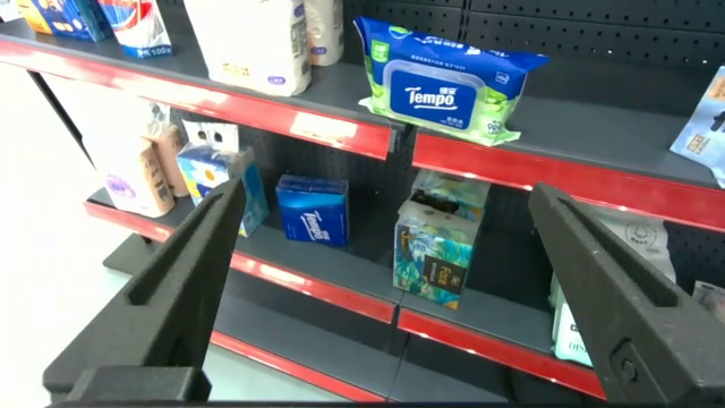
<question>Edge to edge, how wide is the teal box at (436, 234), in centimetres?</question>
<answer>I'd estimate 13.3 centimetres.</answer>
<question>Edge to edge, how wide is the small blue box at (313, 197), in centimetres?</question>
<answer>I'd estimate 14.8 centimetres.</answer>
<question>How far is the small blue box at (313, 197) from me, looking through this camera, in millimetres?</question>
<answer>I'd say 777 millimetres.</answer>
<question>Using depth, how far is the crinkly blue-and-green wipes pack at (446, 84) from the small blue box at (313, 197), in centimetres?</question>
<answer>They're about 44.3 centimetres apart.</answer>
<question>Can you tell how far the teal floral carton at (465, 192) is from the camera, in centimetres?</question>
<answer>Approximately 67.6 centimetres.</answer>
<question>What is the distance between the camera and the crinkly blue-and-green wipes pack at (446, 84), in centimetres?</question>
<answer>39.3 centimetres or so.</answer>
